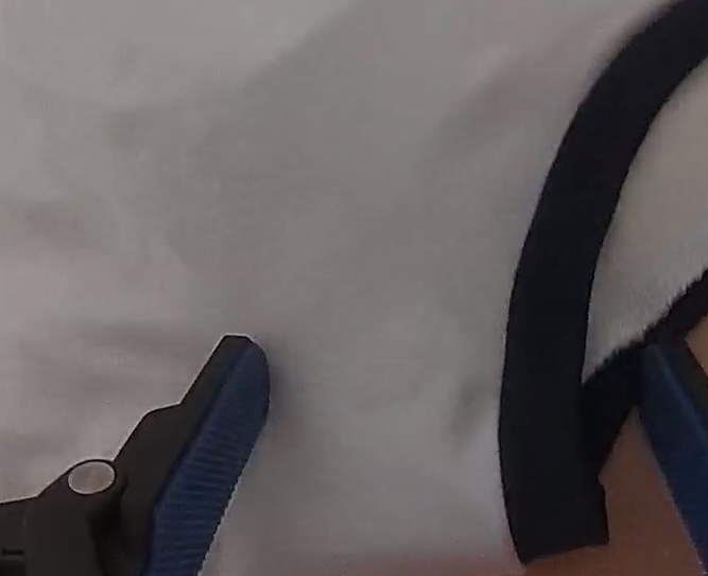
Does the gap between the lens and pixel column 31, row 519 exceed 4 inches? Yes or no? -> no
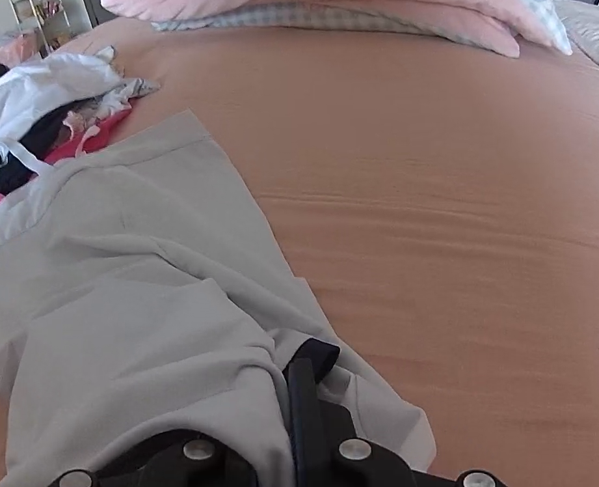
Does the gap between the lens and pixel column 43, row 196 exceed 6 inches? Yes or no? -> yes
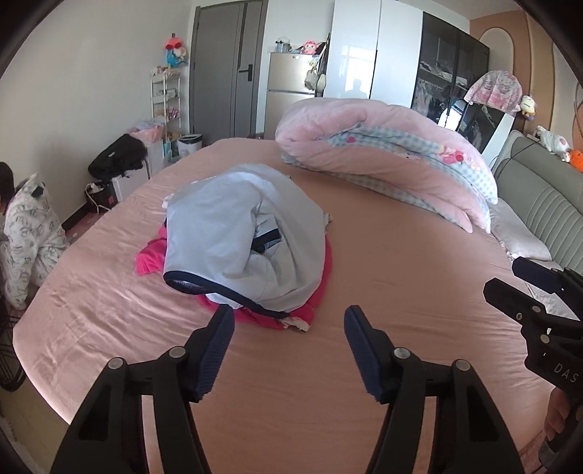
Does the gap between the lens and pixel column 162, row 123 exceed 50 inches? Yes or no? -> yes
